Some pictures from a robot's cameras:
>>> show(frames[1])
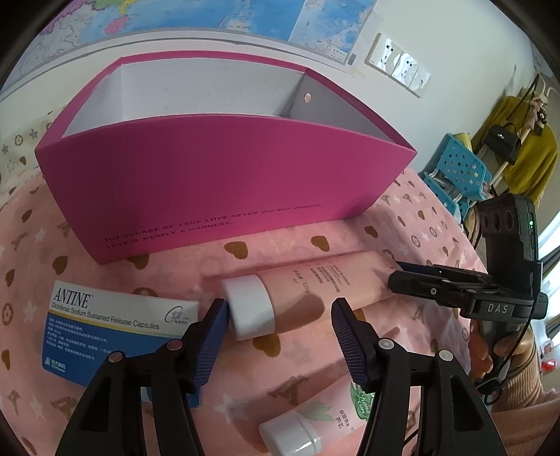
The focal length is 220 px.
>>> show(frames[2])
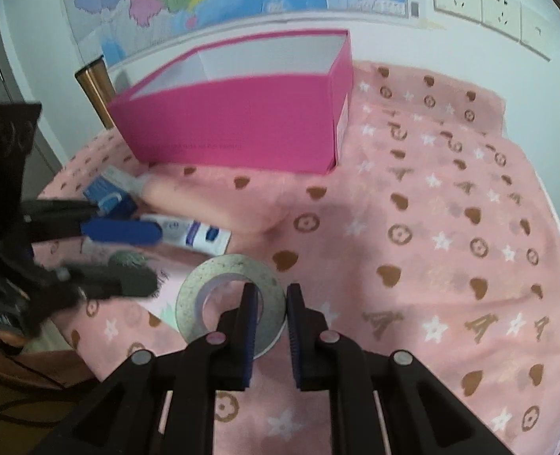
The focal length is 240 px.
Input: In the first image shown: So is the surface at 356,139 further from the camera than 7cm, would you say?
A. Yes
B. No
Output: A. Yes
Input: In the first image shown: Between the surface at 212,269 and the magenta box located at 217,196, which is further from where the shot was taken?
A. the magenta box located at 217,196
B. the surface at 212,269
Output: B. the surface at 212,269
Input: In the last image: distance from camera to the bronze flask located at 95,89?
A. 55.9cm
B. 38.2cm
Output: B. 38.2cm
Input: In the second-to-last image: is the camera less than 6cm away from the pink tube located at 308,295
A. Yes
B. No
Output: B. No
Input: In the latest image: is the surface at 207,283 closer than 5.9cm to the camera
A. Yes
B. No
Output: B. No
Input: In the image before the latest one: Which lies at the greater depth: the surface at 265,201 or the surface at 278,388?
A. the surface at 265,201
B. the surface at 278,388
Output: A. the surface at 265,201
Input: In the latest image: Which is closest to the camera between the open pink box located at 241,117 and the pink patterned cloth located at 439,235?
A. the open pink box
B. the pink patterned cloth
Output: B. the pink patterned cloth
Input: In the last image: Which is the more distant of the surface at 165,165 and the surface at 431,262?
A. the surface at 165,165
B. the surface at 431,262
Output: A. the surface at 165,165
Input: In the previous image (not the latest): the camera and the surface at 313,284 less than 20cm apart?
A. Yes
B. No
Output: A. Yes
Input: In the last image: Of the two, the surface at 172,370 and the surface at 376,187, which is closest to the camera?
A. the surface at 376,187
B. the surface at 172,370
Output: B. the surface at 172,370
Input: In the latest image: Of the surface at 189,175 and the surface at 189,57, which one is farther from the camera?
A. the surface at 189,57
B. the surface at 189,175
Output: A. the surface at 189,57
